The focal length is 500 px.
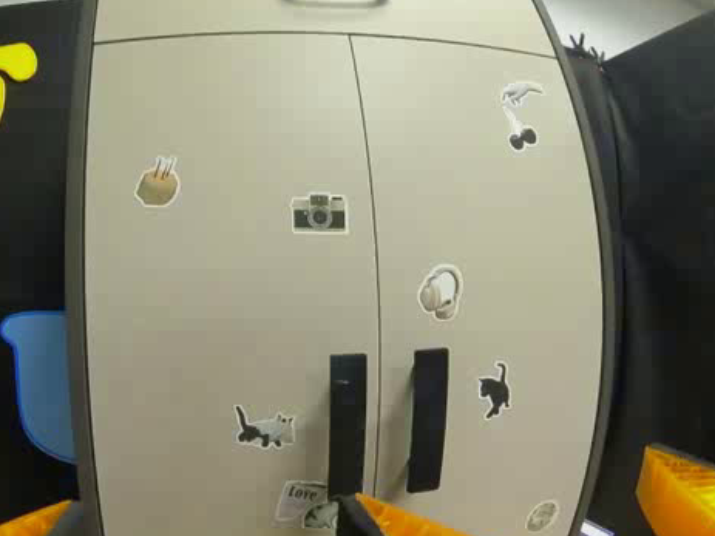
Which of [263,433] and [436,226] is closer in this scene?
[263,433]

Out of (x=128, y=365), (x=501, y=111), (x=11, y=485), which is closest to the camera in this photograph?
(x=128, y=365)

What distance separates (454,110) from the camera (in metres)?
0.477

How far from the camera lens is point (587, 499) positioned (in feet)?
1.581

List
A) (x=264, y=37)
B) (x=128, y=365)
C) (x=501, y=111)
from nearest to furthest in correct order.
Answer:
(x=128, y=365)
(x=264, y=37)
(x=501, y=111)

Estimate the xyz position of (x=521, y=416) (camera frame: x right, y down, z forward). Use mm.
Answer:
(175, 163, 465)

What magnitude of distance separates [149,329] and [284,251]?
140 mm

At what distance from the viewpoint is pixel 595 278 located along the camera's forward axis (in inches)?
19.60

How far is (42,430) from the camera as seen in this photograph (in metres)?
0.673

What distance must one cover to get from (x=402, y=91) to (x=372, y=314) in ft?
0.808

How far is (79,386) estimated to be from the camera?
1.195 ft

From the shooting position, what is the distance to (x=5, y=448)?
2.126ft

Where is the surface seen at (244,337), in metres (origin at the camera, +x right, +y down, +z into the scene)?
(-0.094, 0.067, 0.405)

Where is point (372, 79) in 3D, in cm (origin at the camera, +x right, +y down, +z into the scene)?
(2.6, -20.9, 46.2)

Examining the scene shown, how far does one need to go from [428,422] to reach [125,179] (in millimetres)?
356

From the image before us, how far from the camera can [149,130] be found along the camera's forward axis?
40.1cm

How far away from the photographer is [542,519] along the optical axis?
473 millimetres

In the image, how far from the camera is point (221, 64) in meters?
0.427

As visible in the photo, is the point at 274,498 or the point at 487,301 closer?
the point at 274,498

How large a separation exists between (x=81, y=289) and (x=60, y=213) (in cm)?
44.9

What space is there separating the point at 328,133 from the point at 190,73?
146 mm

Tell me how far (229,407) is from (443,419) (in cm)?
18.7

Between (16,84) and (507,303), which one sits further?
(16,84)
